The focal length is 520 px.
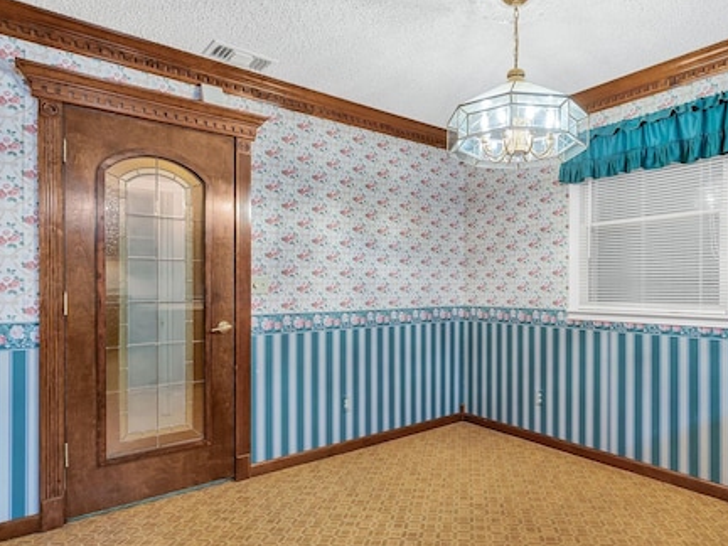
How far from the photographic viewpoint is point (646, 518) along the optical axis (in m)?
2.63

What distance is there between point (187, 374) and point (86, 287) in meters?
0.76

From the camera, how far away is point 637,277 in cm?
341

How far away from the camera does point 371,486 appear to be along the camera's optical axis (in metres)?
3.29

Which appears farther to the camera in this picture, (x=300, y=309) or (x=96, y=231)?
(x=300, y=309)

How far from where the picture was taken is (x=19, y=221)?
288cm

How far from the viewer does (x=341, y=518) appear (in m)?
2.84

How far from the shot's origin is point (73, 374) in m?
2.98

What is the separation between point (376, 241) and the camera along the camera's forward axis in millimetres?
4235

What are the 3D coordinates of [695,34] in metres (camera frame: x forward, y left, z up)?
(2.76, -1.86, 1.34)

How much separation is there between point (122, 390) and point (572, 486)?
2.77m

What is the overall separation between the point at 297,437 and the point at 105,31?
2763 millimetres

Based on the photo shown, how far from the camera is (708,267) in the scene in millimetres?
3014

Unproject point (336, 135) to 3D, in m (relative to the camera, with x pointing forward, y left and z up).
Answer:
(4.04, 0.19, 1.04)

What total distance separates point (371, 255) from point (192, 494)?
6.84 feet

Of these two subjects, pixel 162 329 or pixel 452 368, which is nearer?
pixel 162 329

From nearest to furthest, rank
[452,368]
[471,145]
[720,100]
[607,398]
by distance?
[471,145]
[720,100]
[607,398]
[452,368]

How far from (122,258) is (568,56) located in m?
2.90

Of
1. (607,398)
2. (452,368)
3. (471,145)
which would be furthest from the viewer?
(452,368)

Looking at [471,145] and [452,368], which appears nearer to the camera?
[471,145]

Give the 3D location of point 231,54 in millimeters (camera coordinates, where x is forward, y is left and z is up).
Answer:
(3309, 780, 1317)

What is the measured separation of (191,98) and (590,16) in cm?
238

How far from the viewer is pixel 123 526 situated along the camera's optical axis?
9.38 ft
